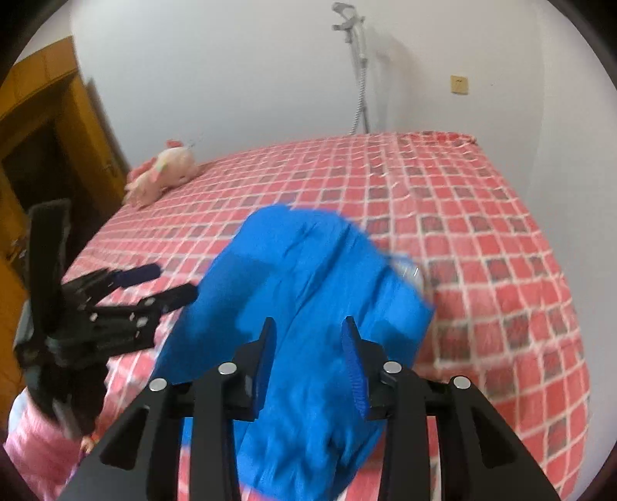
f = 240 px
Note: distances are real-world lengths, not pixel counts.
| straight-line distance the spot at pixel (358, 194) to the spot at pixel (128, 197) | 76.8 centimetres |
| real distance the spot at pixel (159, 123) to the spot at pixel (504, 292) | 177.3 centimetres |
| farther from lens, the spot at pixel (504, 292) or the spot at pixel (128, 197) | the spot at pixel (128, 197) |
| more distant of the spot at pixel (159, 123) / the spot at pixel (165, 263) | the spot at pixel (159, 123) |
